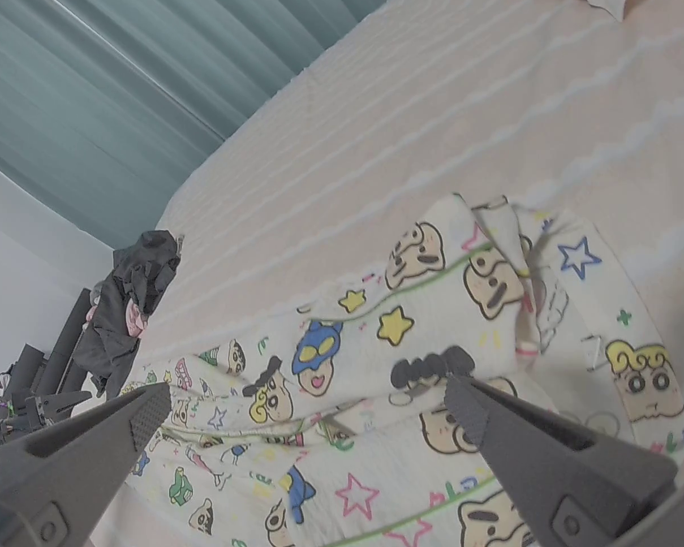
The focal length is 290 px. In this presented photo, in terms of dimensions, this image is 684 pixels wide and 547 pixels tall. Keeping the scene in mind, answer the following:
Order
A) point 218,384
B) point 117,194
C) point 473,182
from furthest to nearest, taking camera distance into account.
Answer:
point 117,194
point 218,384
point 473,182

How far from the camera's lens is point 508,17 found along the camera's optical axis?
28.8 cm

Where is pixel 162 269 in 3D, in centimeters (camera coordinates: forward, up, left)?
(64.8, 0.2, 44.7)

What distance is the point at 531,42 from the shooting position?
9.59 inches

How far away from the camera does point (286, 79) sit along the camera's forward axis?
123.3 cm

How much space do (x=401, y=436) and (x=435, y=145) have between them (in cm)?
25.5

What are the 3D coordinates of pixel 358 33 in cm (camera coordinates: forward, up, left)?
(74.3, 74.6, -7.7)

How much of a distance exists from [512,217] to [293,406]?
186 mm

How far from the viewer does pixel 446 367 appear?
151mm

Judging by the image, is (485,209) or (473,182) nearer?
(485,209)

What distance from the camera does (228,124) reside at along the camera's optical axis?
4.573 ft

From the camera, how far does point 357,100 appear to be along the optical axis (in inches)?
18.08

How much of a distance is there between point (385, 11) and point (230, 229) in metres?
0.831

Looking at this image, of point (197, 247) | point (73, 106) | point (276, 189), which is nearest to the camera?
point (276, 189)

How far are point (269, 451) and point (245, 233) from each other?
0.354m

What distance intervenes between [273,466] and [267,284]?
0.209m

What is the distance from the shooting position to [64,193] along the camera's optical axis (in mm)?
1579

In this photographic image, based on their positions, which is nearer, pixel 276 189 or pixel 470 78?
pixel 470 78

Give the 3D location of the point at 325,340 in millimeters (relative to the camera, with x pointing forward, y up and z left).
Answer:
(209, -48, 12)

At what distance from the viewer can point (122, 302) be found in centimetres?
61.2

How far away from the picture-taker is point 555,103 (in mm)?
198

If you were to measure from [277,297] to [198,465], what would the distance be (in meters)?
0.191

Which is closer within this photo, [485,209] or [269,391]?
[485,209]
